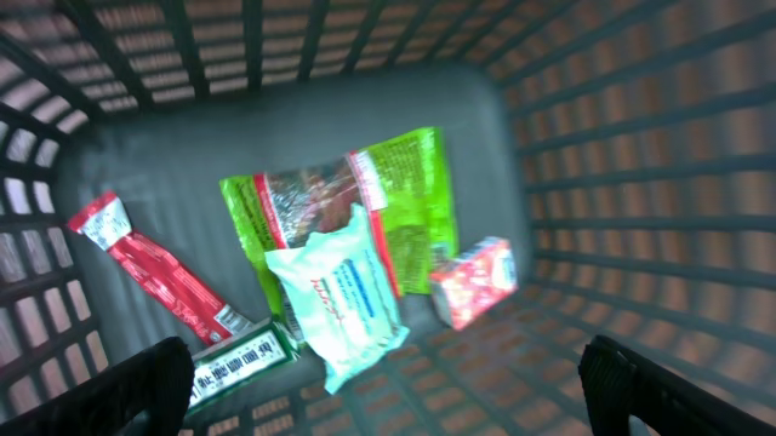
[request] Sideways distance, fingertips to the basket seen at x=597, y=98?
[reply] right: 5.7 in
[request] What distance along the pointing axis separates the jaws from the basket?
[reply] approximately 8.3 in
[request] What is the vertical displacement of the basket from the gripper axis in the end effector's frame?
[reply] up: 1.1 in
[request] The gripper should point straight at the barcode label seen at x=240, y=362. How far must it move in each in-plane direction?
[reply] left: 4.0 in; down: 5.3 in
